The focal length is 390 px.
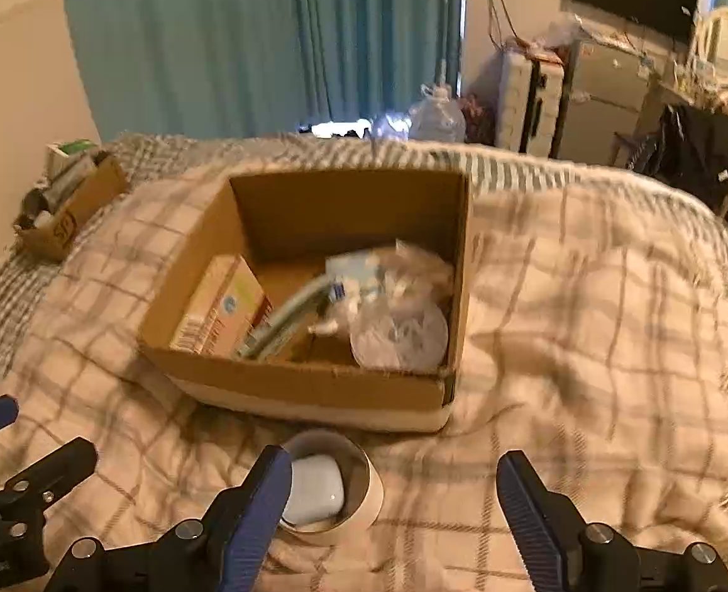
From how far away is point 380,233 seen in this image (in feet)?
1.218

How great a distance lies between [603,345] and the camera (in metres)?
0.283

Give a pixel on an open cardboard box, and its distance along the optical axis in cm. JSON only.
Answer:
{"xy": [295, 387], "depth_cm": 22.7}

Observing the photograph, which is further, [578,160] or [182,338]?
[578,160]

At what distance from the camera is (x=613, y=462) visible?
205 millimetres

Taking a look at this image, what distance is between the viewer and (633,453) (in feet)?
0.687

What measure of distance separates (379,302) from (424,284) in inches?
1.50

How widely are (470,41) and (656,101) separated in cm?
108.5

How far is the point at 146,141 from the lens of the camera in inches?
27.91

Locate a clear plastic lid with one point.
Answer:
(401, 333)

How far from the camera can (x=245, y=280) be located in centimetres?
32.9

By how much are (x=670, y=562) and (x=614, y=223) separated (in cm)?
39.3

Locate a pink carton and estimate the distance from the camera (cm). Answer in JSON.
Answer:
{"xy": [219, 308], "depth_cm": 29.7}

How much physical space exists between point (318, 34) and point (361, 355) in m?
2.317

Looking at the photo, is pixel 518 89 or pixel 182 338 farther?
pixel 518 89

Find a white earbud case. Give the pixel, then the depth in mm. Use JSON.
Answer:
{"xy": [316, 487], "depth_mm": 246}

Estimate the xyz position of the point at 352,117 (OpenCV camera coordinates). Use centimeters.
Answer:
(-8.8, -115.2, 232.0)

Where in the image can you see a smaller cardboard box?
(71, 209)

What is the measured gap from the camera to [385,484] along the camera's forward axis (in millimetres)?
248

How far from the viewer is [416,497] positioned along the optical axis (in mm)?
233

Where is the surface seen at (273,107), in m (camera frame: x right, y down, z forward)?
(-0.494, -1.015, 1.868)

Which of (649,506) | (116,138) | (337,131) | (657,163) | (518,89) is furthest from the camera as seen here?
(337,131)
